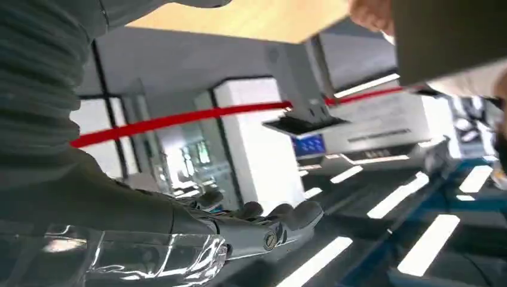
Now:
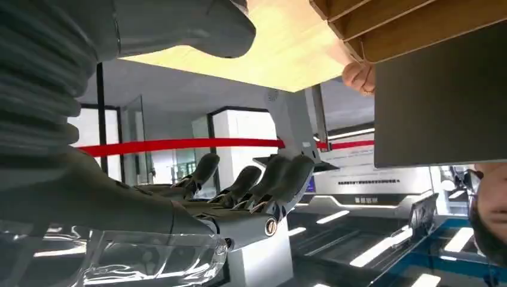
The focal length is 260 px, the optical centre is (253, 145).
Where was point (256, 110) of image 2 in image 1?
[258, 78]
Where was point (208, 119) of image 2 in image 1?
[210, 95]
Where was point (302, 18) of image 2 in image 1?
out of view
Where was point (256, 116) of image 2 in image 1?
[259, 84]
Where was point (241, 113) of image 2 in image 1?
[243, 83]
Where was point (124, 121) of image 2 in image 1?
[128, 107]
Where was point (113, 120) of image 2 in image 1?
[118, 107]
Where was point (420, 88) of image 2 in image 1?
out of view
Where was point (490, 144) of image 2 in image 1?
out of view
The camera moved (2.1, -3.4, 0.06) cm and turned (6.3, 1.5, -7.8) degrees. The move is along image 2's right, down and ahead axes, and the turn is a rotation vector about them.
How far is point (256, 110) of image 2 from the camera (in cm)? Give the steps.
Same point in image 1: (258, 78)
Lens distortion: small
With the camera's turn undone = (258, 78) rotated by (-6.3, -1.5, 7.8) degrees = (258, 109)
Disparity in x = 258 − 256 = 2 px, too small to triangulate
Estimated depth ≈ 386.0 cm
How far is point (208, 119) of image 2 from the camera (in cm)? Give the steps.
Same point in image 1: (210, 95)
Lens distortion: small
With the camera's turn undone = (210, 95) rotated by (-6.3, -1.5, 7.8) degrees = (209, 118)
Disparity in x = 209 − 208 = 1 px, too small to triangulate
Estimated depth ≈ 383.0 cm
